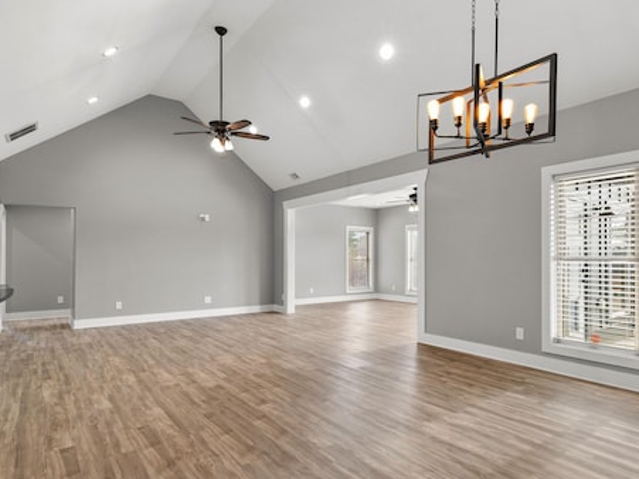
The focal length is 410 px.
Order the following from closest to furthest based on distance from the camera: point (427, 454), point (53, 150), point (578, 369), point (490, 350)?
point (427, 454)
point (578, 369)
point (490, 350)
point (53, 150)

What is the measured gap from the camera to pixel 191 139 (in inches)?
329

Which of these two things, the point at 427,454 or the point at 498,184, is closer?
the point at 427,454

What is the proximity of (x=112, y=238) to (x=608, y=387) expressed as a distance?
7.65 m

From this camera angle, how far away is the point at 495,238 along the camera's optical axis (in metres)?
4.82

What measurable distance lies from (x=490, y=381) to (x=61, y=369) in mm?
4643

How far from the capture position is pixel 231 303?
8679 millimetres

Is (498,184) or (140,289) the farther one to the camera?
(140,289)

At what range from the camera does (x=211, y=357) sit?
16.6 ft

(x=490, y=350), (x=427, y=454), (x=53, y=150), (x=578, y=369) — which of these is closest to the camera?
(x=427, y=454)

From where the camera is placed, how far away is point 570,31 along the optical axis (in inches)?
141

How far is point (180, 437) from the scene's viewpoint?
2795 millimetres

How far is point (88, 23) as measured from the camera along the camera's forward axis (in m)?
3.86

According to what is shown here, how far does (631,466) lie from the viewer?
2241 millimetres

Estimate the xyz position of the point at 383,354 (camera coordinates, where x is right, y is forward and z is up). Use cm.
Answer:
(82, 509, -148)

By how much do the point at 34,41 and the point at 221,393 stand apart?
341 cm

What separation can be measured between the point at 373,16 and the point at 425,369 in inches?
150

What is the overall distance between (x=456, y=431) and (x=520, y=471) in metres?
0.59

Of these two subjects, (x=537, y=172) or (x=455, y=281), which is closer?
(x=537, y=172)

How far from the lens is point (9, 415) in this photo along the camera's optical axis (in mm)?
3258

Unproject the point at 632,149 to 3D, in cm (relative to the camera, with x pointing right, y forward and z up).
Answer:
(293, 372, 83)

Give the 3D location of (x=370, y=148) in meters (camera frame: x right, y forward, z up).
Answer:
(0.80, 6.39, 1.39)

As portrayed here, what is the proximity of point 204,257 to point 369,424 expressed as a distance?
244 inches
